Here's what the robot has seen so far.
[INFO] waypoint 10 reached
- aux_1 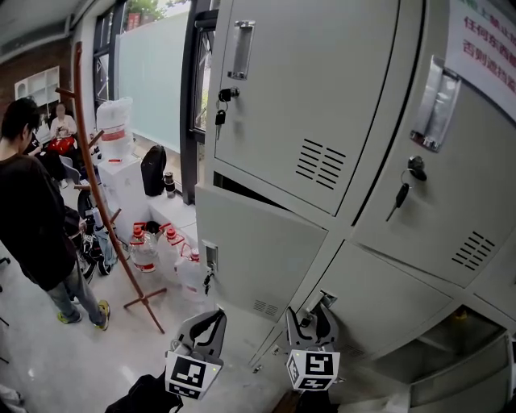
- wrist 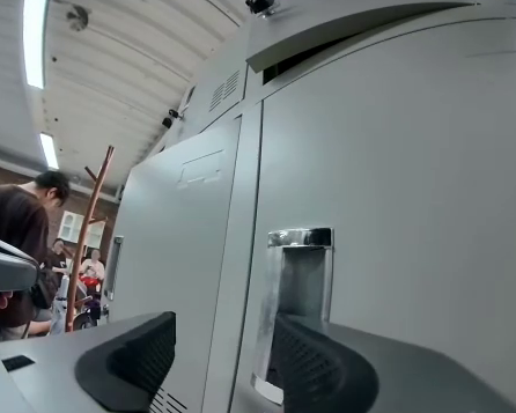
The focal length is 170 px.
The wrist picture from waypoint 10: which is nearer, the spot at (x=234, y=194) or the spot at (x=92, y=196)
the spot at (x=234, y=194)
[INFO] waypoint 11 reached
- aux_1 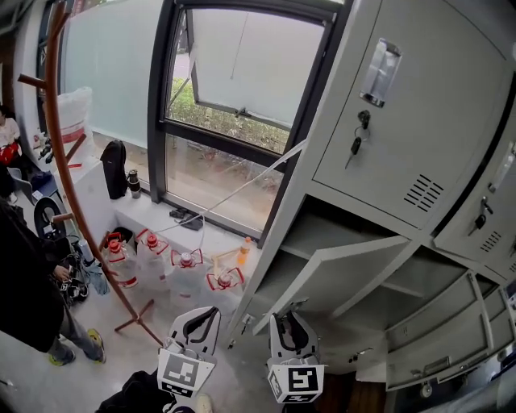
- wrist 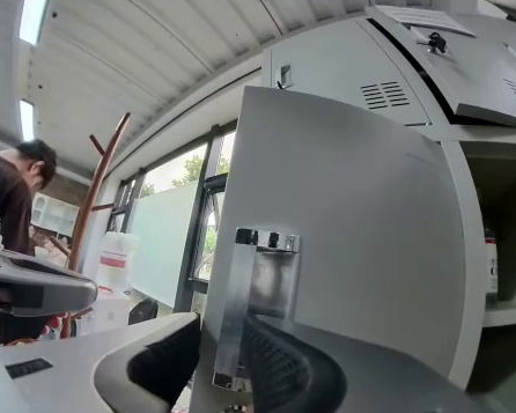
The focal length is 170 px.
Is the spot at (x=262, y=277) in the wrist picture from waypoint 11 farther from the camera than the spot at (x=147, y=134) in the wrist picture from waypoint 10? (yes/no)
no
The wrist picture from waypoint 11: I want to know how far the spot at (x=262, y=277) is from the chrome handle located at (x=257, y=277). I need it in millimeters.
3 millimeters
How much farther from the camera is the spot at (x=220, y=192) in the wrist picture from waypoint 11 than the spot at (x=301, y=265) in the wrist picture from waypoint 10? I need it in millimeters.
1404 millimeters
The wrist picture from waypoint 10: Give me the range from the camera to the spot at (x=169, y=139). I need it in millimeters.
411 millimeters
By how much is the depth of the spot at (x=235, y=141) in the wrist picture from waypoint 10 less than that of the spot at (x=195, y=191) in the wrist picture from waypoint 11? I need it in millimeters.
1500 millimeters
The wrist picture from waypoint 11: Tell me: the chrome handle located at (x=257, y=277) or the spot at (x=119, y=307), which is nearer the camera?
the chrome handle located at (x=257, y=277)
